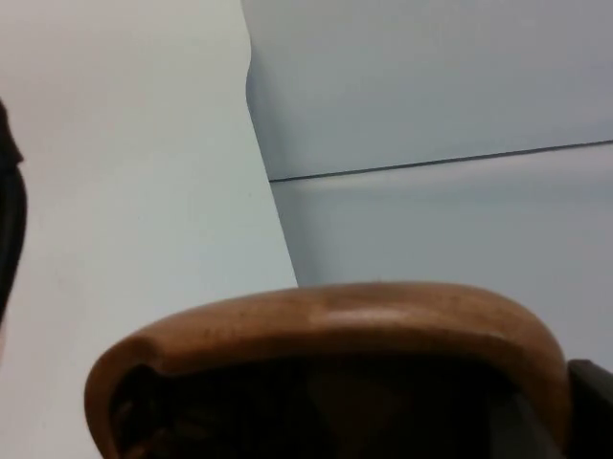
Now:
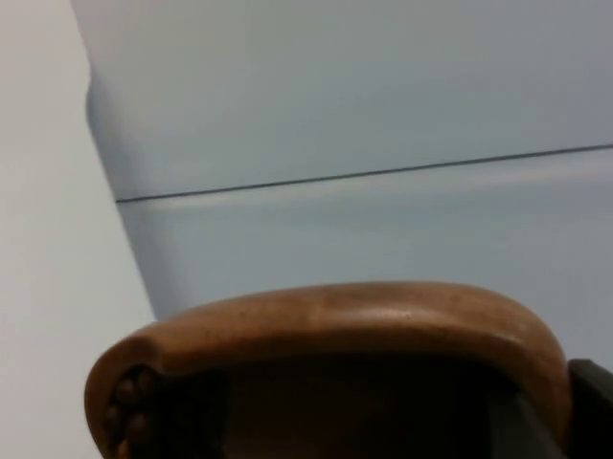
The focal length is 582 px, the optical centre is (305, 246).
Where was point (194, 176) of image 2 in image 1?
[345, 157]
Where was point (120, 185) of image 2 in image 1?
[274, 165]
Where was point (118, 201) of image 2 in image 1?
[272, 180]
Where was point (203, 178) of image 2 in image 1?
[354, 159]
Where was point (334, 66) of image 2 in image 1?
[502, 35]
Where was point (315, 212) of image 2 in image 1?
[471, 197]
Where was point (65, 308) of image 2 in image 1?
[218, 281]
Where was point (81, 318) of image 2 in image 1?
[232, 292]
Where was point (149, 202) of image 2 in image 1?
[301, 182]
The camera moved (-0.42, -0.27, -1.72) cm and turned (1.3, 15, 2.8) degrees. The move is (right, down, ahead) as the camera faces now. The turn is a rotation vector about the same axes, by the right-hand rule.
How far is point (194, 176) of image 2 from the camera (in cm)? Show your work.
In image 1: (345, 157)
Lens distortion: small
With the camera's turn undone = (345, 157) rotated by (-1.3, -15, -2.8) degrees = (187, 171)
Disparity in x = 187 - 194 = -7 px, too small to triangulate
Estimated depth: about 55.2 cm
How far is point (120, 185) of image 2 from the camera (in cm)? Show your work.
In image 1: (274, 165)
Lens distortion: small
With the camera's turn undone = (274, 165) rotated by (-1.3, -15, -2.8) degrees = (112, 180)
Disparity in x = 112 - 120 = -8 px, too small to triangulate
Estimated depth: about 58.9 cm
